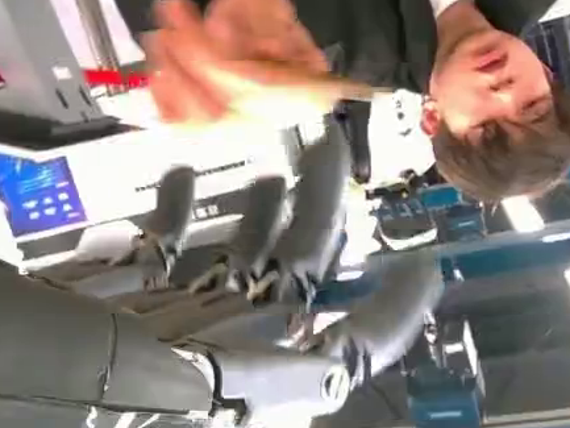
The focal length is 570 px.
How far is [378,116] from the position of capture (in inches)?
74.41

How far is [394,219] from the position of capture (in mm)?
2091

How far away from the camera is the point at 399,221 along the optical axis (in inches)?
82.33

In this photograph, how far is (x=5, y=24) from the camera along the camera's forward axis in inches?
48.81

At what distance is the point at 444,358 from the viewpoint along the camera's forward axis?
214.9 centimetres

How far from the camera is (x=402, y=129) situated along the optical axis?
1.915 m

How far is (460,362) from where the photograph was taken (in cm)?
211.8

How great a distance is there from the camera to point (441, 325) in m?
2.233
